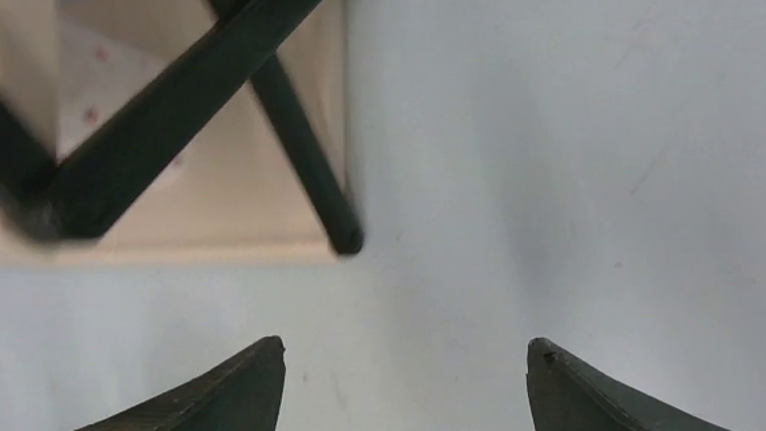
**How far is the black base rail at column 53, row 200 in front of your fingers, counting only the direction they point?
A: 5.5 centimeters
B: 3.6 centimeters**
A

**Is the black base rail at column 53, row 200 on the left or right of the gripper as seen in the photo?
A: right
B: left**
B

